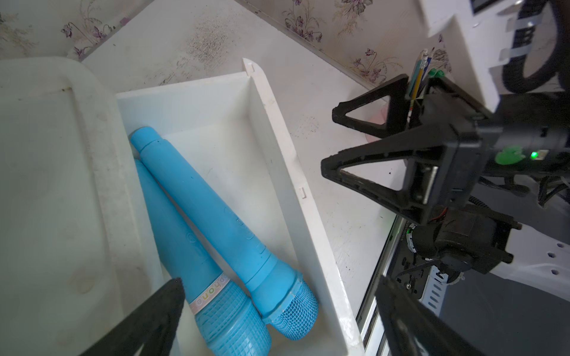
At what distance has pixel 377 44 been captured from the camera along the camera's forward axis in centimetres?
47.2

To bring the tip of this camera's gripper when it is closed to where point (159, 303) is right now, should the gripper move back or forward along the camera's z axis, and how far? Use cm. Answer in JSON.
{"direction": "back", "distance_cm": 1.7}

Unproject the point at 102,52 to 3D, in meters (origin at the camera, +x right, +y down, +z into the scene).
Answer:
(-0.372, -0.239, 0.414)

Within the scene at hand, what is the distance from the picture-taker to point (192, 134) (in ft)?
0.75

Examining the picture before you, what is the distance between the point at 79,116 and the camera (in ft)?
0.45

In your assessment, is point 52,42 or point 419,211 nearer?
point 419,211

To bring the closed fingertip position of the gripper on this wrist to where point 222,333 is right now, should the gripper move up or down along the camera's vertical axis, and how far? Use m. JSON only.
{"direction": "down", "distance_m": 0.064}

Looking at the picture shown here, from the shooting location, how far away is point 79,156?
133mm

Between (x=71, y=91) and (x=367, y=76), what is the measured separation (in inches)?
23.36

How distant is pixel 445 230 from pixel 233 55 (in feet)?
1.70

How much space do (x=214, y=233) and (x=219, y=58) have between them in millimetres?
405

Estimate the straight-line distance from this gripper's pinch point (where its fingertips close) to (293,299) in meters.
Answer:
0.09

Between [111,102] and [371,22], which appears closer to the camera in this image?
[111,102]

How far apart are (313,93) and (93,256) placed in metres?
0.45

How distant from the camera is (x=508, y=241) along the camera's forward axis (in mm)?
269

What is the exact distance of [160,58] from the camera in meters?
0.43

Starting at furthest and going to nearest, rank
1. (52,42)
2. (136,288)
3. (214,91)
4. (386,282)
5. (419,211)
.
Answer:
(52,42) → (214,91) → (419,211) → (136,288) → (386,282)

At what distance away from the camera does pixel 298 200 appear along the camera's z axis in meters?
0.17

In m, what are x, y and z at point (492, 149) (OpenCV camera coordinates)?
(0.132, -0.015, 0.125)

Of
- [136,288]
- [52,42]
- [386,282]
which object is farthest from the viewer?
[52,42]

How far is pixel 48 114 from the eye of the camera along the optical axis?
13.6cm

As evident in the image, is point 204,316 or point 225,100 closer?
point 204,316

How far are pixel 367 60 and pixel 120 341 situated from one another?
0.62 m

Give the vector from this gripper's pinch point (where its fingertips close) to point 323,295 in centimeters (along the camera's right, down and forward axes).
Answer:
(3.5, 4.4, 7.3)

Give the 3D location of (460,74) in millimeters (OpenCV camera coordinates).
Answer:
(125, -66, 140)

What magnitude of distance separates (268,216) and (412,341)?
0.16m

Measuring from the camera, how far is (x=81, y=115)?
135mm
